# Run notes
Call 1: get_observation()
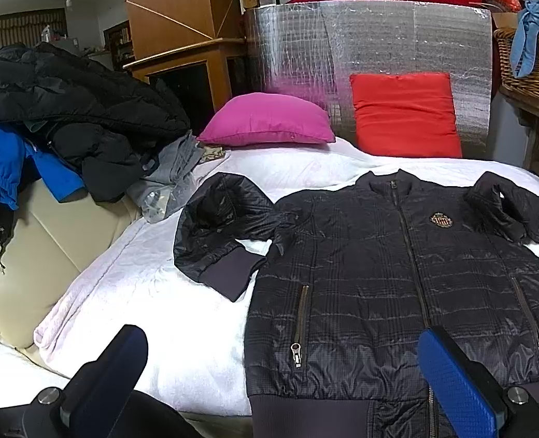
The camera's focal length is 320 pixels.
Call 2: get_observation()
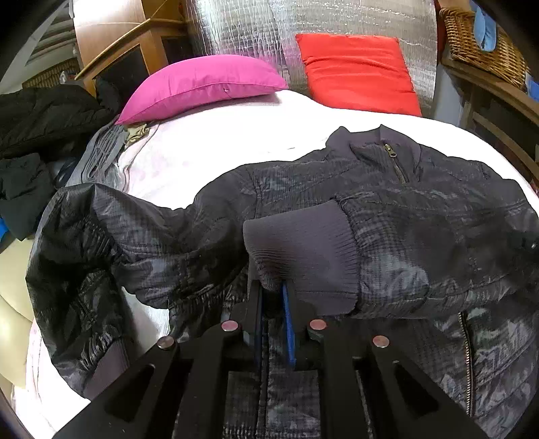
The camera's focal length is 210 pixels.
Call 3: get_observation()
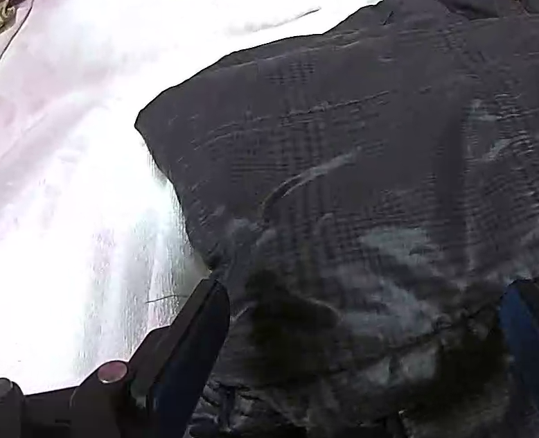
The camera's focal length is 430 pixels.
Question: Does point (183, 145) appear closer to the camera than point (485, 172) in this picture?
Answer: nope

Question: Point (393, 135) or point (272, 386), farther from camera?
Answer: point (393, 135)

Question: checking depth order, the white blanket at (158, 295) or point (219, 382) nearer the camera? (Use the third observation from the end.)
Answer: point (219, 382)

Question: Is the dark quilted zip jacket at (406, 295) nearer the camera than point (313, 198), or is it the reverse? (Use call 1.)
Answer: the dark quilted zip jacket at (406, 295)

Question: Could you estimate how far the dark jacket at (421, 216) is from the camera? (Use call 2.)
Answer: approximately 0.142 m

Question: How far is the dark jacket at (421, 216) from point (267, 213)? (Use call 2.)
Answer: approximately 0.147 m

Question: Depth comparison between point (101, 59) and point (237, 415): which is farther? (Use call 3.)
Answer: point (101, 59)

